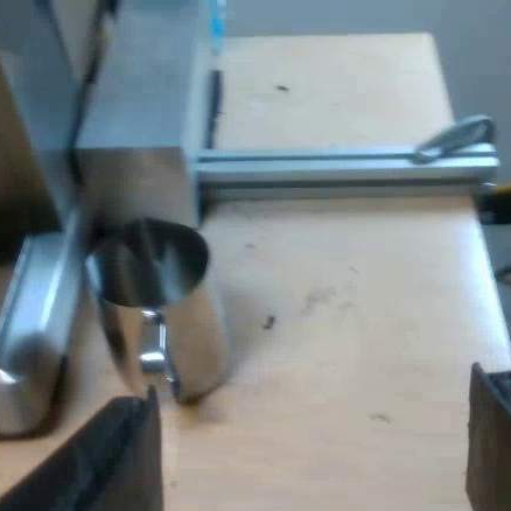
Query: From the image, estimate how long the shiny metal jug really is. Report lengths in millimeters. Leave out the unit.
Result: 116
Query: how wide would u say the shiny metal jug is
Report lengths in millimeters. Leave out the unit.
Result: 66
